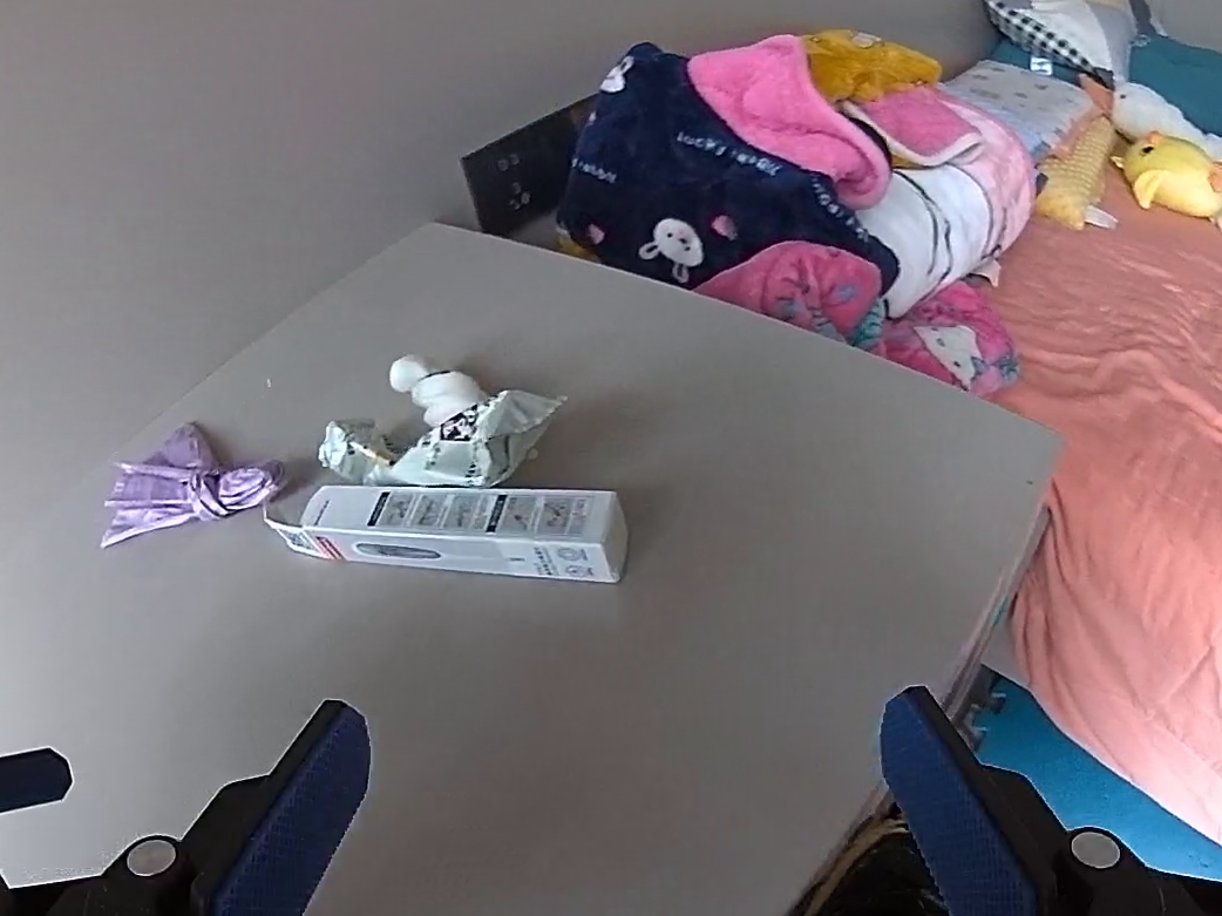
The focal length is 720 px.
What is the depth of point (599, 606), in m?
0.276
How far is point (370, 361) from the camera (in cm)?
42.0
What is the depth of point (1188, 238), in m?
0.850
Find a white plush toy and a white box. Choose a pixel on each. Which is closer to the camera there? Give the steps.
White plush toy: at (445, 393), depth: about 31.8 cm
White box: at (562, 535), depth: about 26.8 cm
Depths: 26.8 < 31.8
Closer to the camera: white box
